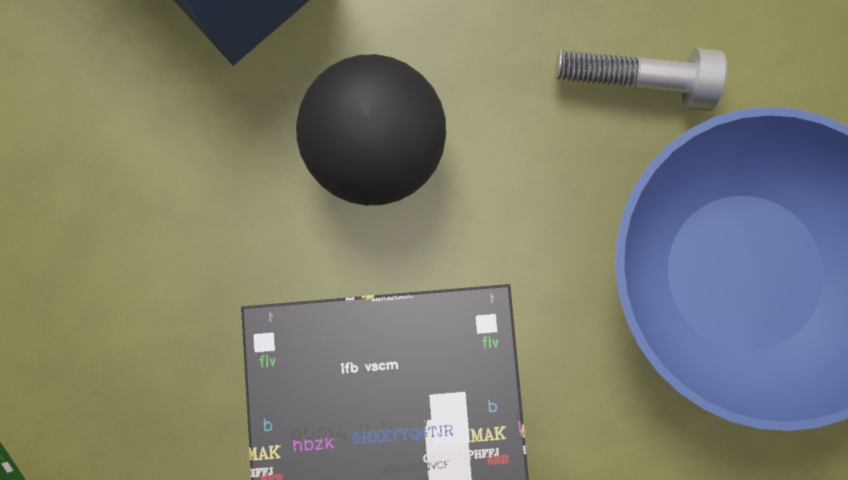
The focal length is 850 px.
Q: I need the actual distance from the ball located at (371,129) to the bowl located at (745,267), not the on-screen one. (Unit: cm) No need to be exact.
A: 15
Q: What distance is the spot at pixel (782,435) from the camera at? (Unit: cm) No need to be exact.
A: 32
Q: I want to know how far the bolt located at (652,74) is from the spot at pixel (782,435). (Unit: cm) No need to be exact.
A: 14
Q: What's the z-distance of the spot at pixel (141,433) from the camera? (Unit: cm) No need to be exact.
A: 32
Q: distance from camera to the bowl located at (745,267)? (Unit: cm) No need to be exact.
A: 32
